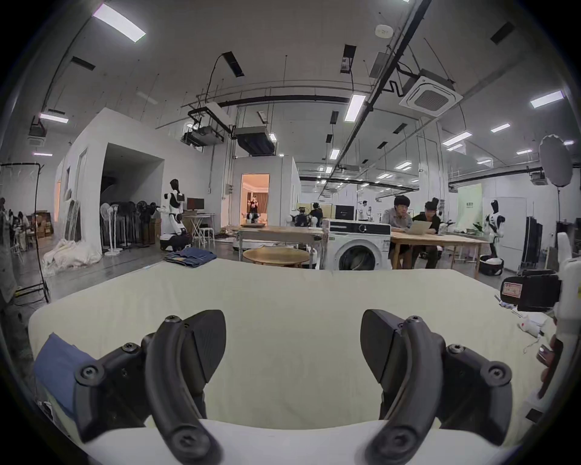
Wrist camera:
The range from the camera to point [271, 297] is 0.60 m.
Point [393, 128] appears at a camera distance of 5.93 m.
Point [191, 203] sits 4.59 m from the camera.
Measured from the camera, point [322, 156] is 8.09 m away.
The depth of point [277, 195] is 6.25 m.
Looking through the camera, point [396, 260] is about 1.44 m away.
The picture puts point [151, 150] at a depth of 3.09 m.
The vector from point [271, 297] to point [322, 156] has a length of 8.71 m.
